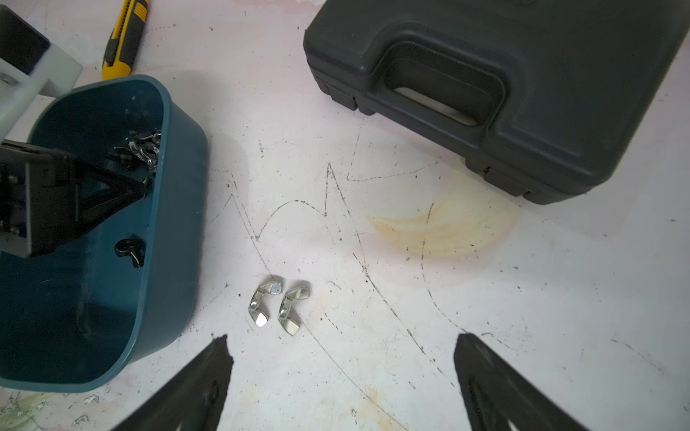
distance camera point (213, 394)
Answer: 8.4 cm
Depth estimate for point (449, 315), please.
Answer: 19.2 cm
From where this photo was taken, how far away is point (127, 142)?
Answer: 28.7 cm
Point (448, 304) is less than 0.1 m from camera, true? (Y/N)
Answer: N
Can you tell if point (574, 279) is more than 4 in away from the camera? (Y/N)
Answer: Y
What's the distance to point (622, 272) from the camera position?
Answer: 17.6 cm
